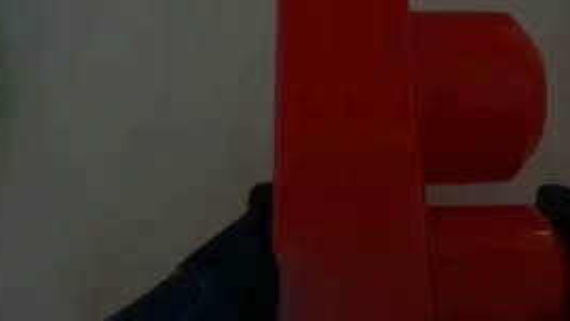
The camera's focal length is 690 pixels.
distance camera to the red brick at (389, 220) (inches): 3.2
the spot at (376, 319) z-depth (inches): 3.0
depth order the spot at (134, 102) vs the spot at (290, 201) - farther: spot at (134, 102)
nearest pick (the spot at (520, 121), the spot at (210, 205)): spot at (520, 121)
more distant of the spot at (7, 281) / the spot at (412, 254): spot at (7, 281)
